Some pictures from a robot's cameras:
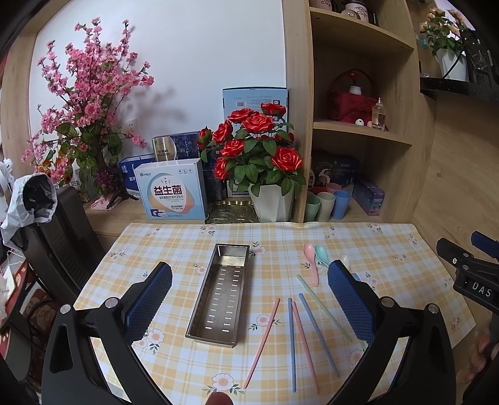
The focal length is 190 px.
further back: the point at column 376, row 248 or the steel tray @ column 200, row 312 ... point at column 376, row 248
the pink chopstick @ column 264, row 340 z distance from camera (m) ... 0.32
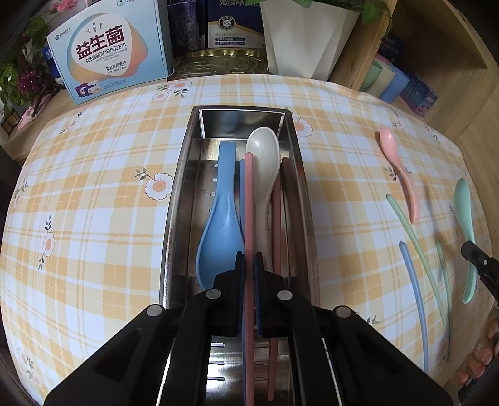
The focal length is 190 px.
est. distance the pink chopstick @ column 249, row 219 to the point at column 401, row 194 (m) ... 0.21
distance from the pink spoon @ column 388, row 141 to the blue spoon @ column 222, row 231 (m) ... 0.26
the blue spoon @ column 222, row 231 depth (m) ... 0.14
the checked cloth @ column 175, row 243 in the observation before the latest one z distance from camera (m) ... 0.59
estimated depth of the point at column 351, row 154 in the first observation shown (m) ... 0.85
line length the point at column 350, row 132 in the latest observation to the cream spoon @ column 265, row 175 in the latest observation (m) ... 0.17
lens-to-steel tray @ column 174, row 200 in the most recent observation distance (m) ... 0.12
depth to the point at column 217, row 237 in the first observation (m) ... 0.62
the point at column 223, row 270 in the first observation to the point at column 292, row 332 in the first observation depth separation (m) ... 0.16
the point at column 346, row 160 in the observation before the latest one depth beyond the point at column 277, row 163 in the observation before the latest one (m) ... 0.32
